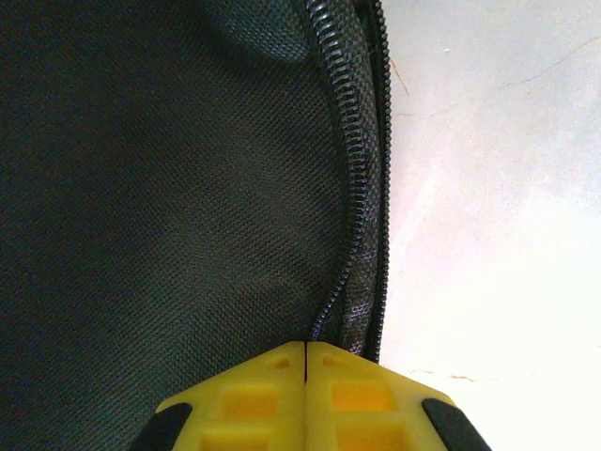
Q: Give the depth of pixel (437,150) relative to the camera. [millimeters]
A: In this image, the depth of pixel (437,150) is roughly 171 mm.
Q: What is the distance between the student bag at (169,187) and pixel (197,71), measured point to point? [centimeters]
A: Pixel (197,71) lies at a distance from the student bag at (169,187) of about 4.0 cm.
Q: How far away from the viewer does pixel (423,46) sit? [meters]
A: In this image, the depth of pixel (423,46) is roughly 0.164 m.
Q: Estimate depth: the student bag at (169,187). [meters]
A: The estimated depth of the student bag at (169,187) from the camera is 0.121 m.
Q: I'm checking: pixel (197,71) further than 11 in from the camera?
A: no
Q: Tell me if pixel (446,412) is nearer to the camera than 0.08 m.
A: yes
